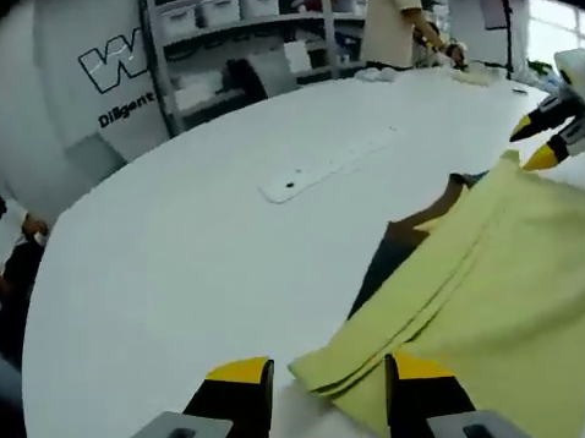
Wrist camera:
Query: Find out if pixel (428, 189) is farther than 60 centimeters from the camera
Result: nope
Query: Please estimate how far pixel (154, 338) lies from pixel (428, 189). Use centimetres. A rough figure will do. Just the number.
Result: 31
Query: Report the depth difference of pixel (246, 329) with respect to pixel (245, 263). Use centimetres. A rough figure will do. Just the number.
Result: -5
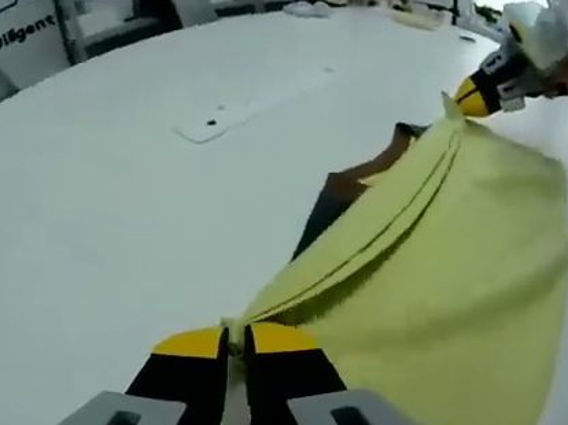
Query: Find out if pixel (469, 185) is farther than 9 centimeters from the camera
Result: yep
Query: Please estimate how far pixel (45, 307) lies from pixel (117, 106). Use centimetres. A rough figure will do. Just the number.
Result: 29
